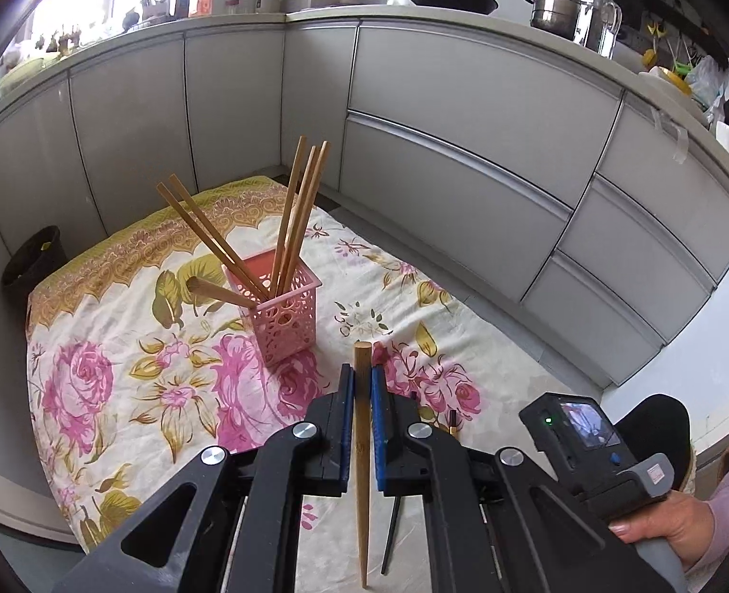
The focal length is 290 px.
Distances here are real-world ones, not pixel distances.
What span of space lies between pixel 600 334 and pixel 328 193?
1084 mm

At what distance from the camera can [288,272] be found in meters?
0.289

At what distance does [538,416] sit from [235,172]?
1250 millimetres

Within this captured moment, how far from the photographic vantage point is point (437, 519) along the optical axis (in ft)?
0.159

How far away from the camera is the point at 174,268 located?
38.9 cm

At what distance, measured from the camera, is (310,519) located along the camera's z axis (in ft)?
0.678

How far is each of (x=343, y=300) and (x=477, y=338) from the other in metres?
0.188

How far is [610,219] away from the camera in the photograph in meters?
0.464

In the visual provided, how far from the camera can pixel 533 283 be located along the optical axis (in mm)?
694

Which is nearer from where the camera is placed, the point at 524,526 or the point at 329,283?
the point at 524,526

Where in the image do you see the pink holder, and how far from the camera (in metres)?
(282,318), 0.277 metres

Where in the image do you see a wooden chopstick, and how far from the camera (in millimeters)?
(363, 447), 131 millimeters

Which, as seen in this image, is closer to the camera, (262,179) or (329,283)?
(329,283)

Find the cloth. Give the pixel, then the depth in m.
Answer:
[126,351], 0.282 m

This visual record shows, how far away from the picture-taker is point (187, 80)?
2.100 ft

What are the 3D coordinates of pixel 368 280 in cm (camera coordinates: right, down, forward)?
(0.5, -2.3, 42.2)

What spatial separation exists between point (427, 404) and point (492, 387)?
89mm

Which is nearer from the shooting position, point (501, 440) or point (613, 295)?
point (501, 440)

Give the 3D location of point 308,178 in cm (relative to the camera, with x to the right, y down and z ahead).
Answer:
(-5.3, -11.3, 26.4)

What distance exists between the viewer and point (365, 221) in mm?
1084
